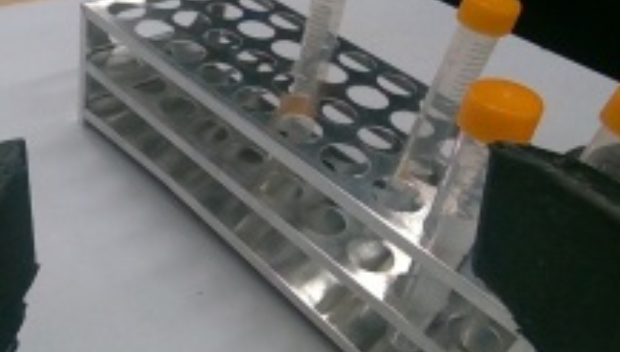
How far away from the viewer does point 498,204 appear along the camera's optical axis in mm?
104

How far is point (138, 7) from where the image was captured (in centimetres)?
30.2

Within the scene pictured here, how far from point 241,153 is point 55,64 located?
179mm

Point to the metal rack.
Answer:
(272, 155)

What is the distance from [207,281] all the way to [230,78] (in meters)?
0.09

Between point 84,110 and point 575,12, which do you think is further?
point 575,12

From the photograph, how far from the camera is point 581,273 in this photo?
0.09 meters

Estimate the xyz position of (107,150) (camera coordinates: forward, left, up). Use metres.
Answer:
(0.322, 0.109, 0.014)

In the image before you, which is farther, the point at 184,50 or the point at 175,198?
the point at 175,198

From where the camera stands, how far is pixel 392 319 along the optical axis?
8.99 inches

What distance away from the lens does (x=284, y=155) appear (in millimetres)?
237

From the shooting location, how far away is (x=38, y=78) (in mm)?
358

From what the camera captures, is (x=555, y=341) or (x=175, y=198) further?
(x=175, y=198)

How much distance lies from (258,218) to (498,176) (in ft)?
0.59

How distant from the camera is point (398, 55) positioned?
50.5 centimetres

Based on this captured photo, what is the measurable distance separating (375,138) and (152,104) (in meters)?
0.11

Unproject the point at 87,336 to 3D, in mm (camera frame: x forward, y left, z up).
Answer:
(232, 87, -63)

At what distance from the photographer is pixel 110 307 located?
0.24 meters
